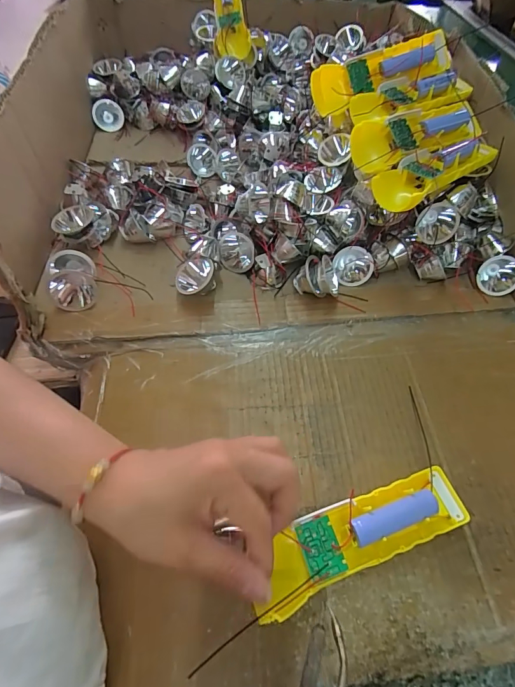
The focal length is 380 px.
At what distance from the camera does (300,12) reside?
53.9 centimetres

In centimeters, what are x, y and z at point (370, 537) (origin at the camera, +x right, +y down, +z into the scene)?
(7.6, 12.9, 26.1)

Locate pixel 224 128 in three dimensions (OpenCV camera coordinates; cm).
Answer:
(-4.5, -30.7, 53.0)

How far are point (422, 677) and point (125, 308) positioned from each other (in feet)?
1.186

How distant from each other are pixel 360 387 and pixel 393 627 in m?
0.173

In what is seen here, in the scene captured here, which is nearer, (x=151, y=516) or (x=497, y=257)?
(x=151, y=516)

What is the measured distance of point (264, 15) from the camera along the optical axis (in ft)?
1.777

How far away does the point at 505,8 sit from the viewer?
2.328 feet

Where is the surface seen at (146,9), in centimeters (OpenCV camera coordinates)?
(-15.4, -46.8, 51.9)

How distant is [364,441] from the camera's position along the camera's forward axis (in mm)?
326

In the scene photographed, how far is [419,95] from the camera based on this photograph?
0.373m

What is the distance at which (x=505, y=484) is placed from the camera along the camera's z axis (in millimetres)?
294

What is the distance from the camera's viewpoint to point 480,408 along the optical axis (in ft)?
1.085

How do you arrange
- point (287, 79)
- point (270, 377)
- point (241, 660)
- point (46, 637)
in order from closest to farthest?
point (46, 637) < point (241, 660) < point (270, 377) < point (287, 79)

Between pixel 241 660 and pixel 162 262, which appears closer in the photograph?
pixel 241 660

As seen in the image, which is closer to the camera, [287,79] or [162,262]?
[162,262]

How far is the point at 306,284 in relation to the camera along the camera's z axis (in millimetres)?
389

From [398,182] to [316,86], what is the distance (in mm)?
144

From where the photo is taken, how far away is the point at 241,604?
0.268 meters

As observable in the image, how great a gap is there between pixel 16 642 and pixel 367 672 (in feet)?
0.648

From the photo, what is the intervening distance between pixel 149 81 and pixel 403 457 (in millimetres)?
579

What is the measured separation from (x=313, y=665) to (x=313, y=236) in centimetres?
33.9

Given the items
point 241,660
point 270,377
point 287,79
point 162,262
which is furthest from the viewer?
point 287,79
